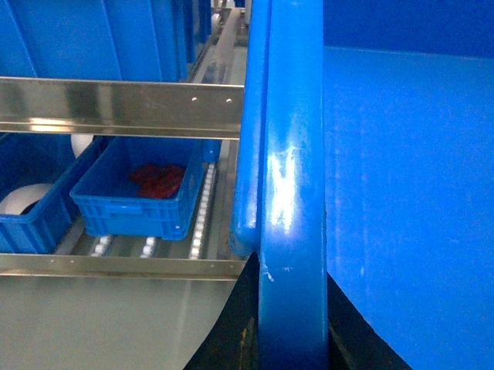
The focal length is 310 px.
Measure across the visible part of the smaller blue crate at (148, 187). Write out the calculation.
True span: about 40.5 cm
Edges: (77, 184), (199, 190)
Span in the image = sqrt((199 - 77)^2 + (190 - 184)^2) = 122 px
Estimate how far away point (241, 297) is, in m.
0.08
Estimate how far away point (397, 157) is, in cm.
25.4
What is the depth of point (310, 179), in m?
0.08
